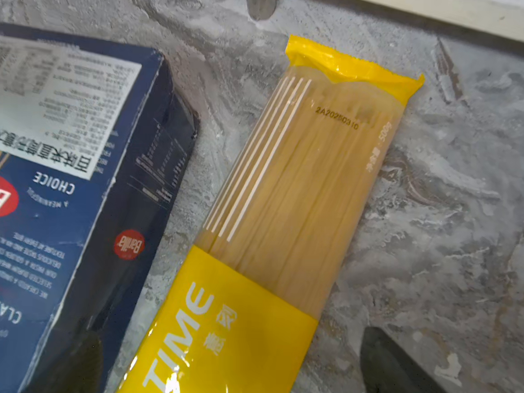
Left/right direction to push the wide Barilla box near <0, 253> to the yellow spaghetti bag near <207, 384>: right.
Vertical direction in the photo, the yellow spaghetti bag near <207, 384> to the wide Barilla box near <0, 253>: up.
